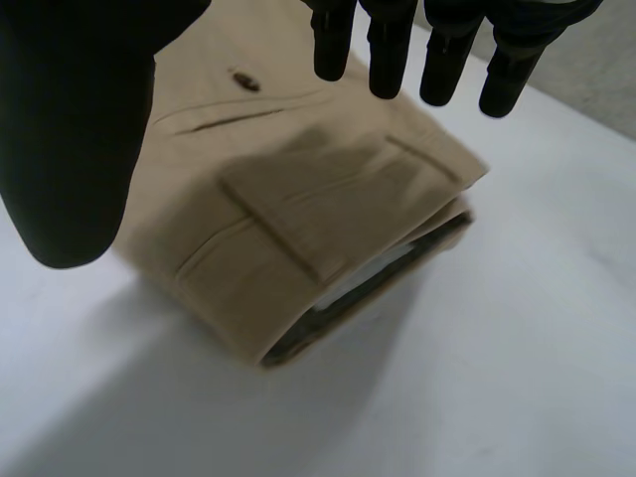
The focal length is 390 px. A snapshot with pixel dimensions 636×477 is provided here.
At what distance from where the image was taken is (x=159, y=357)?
0.130m

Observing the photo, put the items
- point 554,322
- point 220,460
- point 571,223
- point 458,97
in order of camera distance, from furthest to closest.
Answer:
1. point 458,97
2. point 571,223
3. point 554,322
4. point 220,460

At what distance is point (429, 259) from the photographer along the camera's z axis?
0.206 meters

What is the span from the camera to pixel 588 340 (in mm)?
208

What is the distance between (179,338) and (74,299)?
38 millimetres

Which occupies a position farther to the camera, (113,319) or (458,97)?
(458,97)

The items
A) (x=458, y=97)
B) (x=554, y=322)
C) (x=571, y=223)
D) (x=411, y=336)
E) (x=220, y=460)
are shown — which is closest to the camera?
(x=220, y=460)

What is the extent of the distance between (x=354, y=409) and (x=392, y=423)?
0.015 meters

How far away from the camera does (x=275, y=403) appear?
0.435 ft

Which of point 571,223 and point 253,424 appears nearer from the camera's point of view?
point 253,424

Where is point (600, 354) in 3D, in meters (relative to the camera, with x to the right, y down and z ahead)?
(0.150, 0.062, 0.203)

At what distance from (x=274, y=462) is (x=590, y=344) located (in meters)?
0.181

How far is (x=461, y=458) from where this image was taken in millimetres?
140

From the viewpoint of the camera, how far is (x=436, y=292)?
0.195 metres

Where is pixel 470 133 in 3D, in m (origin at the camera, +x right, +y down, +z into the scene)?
(0.141, -0.092, 0.352)

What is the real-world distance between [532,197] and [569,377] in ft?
0.525

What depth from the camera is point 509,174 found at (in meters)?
0.317

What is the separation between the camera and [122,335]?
13.1 cm

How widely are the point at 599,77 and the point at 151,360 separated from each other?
2.124ft

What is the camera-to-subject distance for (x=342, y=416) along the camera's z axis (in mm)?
137

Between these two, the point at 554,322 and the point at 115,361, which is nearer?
the point at 115,361

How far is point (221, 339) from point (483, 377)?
11.3cm

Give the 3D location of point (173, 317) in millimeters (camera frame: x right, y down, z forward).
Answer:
(-51, 30, 141)
